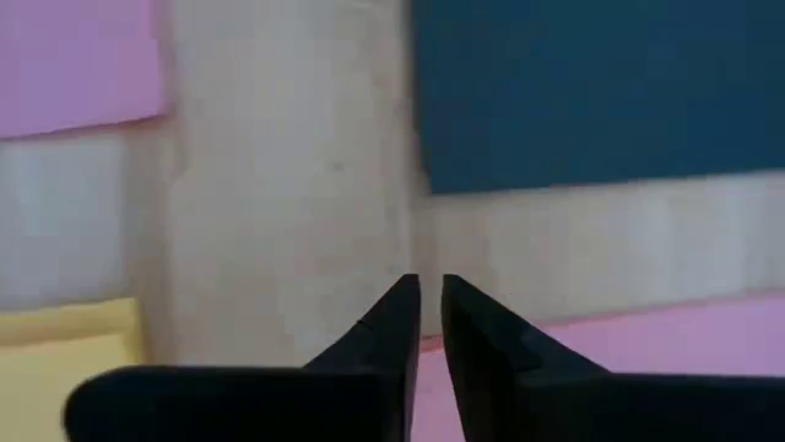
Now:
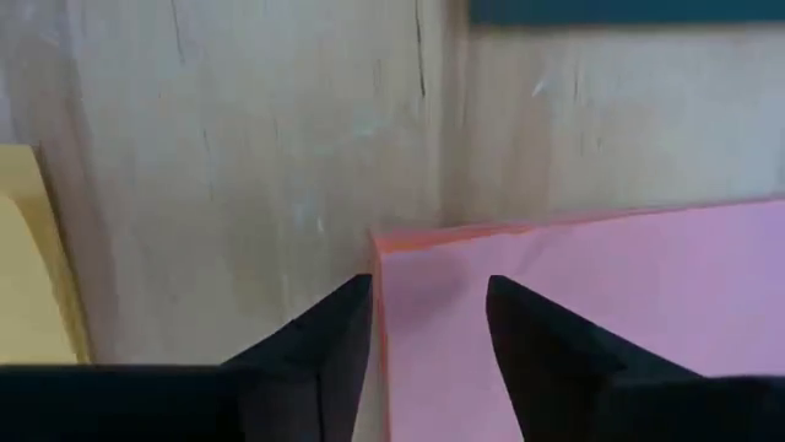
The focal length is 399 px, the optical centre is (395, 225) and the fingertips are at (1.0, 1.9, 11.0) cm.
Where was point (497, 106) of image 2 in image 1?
[450, 250]
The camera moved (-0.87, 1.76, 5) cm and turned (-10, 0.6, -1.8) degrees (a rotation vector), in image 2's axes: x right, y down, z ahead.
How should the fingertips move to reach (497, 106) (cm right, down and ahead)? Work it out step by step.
In image 1: (450, 250)
Lens distortion: small
Without the rotation = (450, 250) rotated by (10, -0.6, 1.8) degrees = (446, 182)
Disparity in y = 182 - 106 = 76 px
Pixels from centre = 182 - 225 = -43 px
Depth = (focal length * move down - pixels from centre * move ahead) / disparity = (399 * 1.76 - (-43) * 5) / 76 = (702.24 - (-215)) / 76 = 917.24 / 76 = 12.1 cm
Right of the camera = (x - centre x) * depth / focal length = (497 - 395) * 12.1 / 399 = 3.1 cm
Down from the camera = (y - centre y) * depth / focal length = (106 - 225) * 12.1 / 399 = -3.6 cm
Offset = (right, down, depth) - fingertips = (3.1, -3.6, 12.1) - (1.0, 1.9, 11.0) = (2.1, -5.5, 1.1) cm
Would the fingertips close on that exact spot? no
